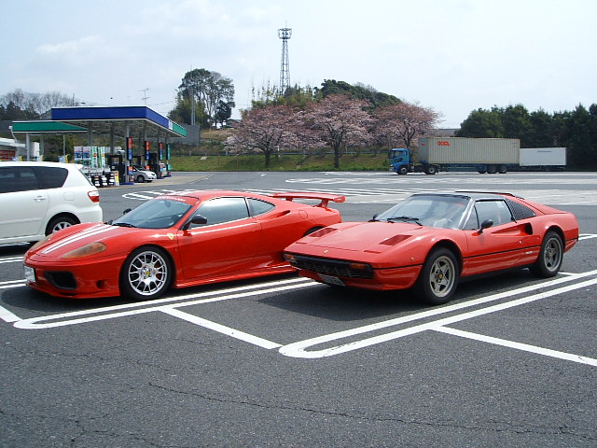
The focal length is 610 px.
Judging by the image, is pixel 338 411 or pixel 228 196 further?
pixel 228 196

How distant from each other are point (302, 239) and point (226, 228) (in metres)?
1.02

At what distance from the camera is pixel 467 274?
276 inches

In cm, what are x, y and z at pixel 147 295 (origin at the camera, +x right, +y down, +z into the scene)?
(-171, 81, 692)

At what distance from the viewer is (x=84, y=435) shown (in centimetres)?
351

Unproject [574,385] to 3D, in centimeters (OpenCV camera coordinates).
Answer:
(196, 115, 434)

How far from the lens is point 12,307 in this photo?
6.66 m

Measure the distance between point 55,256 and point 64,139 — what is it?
74.6 metres

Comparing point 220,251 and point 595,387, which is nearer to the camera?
point 595,387

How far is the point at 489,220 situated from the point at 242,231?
3.04 m

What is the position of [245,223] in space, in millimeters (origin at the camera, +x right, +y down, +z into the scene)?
(-682, -6, 7902)

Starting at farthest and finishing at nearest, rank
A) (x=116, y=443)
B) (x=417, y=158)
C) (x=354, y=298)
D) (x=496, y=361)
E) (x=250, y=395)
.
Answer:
(x=417, y=158) > (x=354, y=298) > (x=496, y=361) > (x=250, y=395) > (x=116, y=443)

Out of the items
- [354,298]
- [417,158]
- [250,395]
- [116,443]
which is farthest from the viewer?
[417,158]

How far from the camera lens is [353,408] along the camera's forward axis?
12.8 ft

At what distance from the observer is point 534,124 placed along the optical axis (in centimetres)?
7881

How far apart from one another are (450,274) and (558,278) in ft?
7.96

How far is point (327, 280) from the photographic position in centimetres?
670

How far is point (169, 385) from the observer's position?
14.1ft

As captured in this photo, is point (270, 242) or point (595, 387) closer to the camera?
point (595, 387)

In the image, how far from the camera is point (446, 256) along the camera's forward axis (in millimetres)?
6738

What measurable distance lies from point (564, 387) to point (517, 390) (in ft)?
1.18

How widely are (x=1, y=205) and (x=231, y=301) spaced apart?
17.3ft

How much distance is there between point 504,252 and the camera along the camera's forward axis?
746 cm
